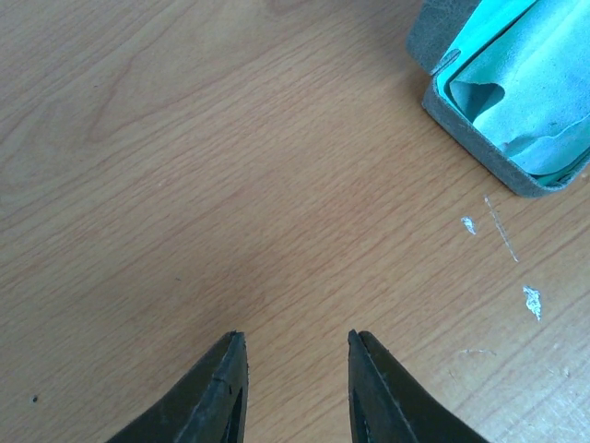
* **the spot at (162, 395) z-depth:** 14 cm
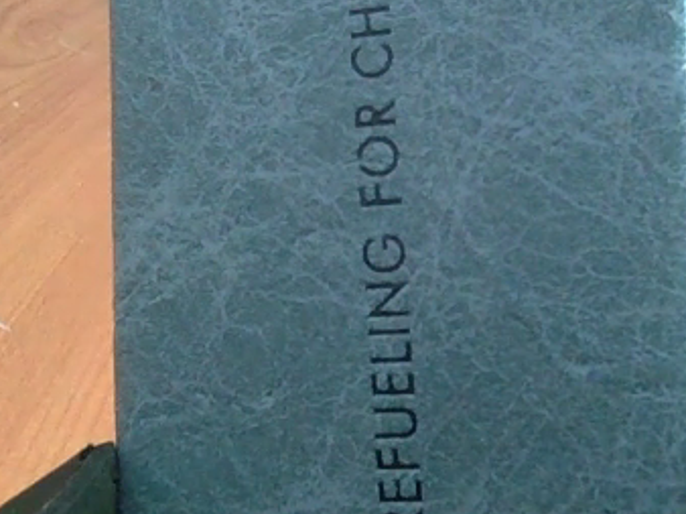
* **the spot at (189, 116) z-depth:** 9 cm
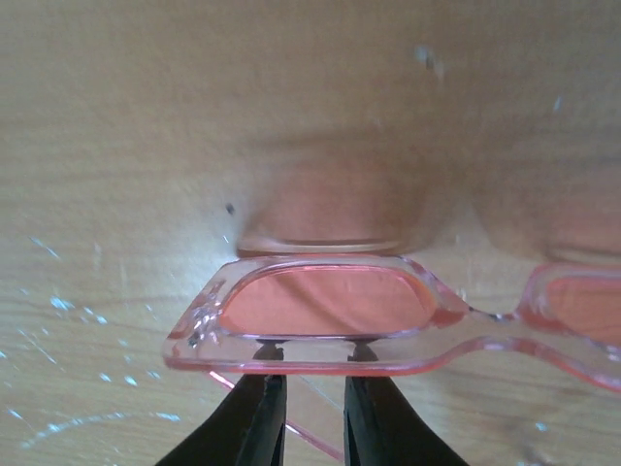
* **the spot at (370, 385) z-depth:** 7 cm
